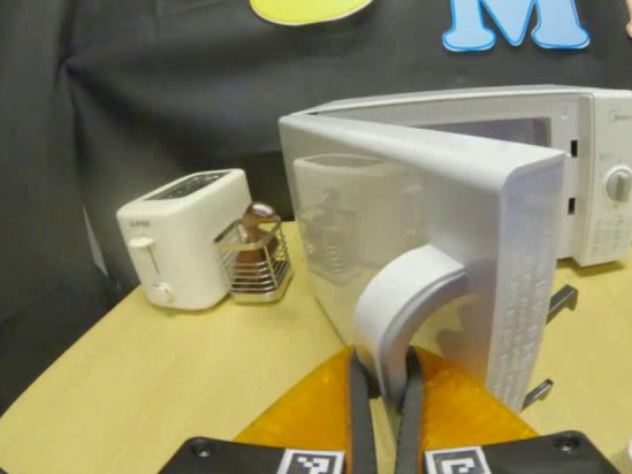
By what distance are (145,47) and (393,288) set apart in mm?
878

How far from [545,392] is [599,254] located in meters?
0.26

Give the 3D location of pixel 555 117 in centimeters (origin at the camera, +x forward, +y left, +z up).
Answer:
(33.7, -27.4, 15.0)

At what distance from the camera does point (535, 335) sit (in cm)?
12.3

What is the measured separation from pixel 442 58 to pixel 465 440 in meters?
0.79

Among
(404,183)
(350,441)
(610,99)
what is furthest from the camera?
(610,99)

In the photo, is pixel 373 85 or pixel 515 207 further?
pixel 373 85

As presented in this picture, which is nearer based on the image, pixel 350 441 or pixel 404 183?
pixel 350 441

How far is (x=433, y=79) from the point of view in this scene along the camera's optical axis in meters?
0.68

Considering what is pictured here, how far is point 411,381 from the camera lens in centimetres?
11.6

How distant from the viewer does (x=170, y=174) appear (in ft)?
2.68

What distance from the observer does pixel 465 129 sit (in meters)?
0.39

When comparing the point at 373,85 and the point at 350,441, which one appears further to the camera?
the point at 373,85

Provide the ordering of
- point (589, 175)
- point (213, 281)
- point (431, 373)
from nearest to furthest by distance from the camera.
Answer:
point (431, 373)
point (589, 175)
point (213, 281)

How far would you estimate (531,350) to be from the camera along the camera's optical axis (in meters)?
0.13

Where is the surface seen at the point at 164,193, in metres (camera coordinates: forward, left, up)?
(0.544, 0.241, 0.068)

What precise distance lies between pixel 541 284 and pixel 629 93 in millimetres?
394

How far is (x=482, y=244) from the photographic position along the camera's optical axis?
0.10m

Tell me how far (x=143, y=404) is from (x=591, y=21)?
1.16 meters

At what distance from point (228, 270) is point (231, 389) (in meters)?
0.21

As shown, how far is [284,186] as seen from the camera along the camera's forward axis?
797 millimetres

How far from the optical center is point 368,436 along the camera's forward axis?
0.09m

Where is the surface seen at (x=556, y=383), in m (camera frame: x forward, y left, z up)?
(0.269, -0.214, -0.170)
